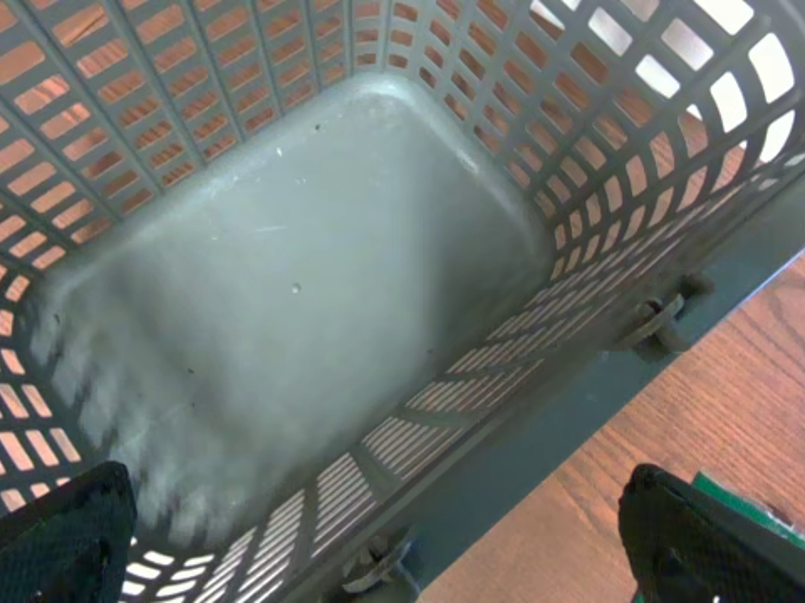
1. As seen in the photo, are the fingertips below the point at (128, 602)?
No.
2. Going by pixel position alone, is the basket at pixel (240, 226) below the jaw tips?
No.
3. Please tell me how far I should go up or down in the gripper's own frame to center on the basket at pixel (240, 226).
The up/down offset of the basket at pixel (240, 226) from the tool axis, in the gripper's frame, is 0.057 metres down.
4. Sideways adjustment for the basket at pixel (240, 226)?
The lateral shift required before the jaws line up with the basket is 0.101 metres to the left.
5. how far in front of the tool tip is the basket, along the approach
Measured along the approach axis, the fingertips are short of the basket by 0.324 metres.
